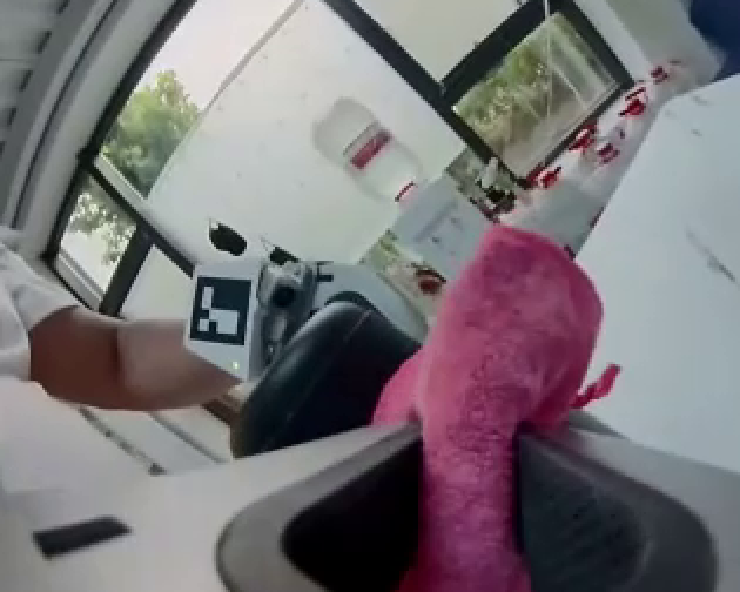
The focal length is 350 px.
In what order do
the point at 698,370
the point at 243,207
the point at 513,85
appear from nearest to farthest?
the point at 698,370 < the point at 513,85 < the point at 243,207

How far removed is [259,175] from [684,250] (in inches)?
81.92

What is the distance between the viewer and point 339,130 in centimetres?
130.1

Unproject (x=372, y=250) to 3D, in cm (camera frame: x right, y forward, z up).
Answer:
(0.9, 210.5, 26.8)

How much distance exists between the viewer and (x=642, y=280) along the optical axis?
282 millimetres

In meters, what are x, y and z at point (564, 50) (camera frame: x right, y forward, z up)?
(1.006, 1.442, 1.347)

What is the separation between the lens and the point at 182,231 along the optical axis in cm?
220.7

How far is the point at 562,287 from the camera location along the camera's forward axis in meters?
0.10

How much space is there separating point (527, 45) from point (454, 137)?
661 mm

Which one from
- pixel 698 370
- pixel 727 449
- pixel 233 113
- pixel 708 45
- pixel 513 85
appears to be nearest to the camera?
pixel 727 449

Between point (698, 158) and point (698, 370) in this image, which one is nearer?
point (698, 370)

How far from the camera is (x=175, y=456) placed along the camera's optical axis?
2.45 m

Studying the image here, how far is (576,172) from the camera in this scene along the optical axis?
1196 millimetres

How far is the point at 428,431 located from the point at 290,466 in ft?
0.12

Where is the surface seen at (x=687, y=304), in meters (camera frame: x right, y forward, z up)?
(0.262, 0.222, -0.016)

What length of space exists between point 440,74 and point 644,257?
5.593ft

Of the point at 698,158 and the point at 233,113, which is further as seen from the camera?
the point at 233,113

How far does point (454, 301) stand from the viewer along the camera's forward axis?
110 millimetres

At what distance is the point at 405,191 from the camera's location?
136.3 cm

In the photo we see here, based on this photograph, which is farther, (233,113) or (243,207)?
(243,207)

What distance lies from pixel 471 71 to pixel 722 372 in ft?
5.98

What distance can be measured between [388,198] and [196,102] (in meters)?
1.39

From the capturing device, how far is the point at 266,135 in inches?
74.31
